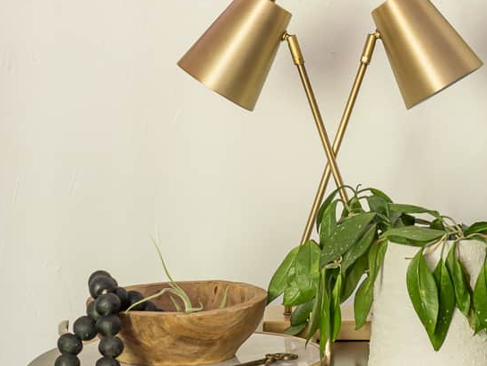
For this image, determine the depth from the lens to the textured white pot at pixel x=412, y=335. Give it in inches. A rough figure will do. 76 inches or so.
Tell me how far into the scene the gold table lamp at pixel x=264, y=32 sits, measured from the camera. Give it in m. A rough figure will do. 2.07 meters.
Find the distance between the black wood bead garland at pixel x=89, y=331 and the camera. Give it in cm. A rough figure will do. The camera is 190 centimeters from the black wood bead garland at pixel x=89, y=331.
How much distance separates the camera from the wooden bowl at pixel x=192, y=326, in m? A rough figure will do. 1.92 meters from the camera.
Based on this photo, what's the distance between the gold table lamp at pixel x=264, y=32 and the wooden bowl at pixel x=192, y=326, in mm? Around 372 millimeters, point to point.
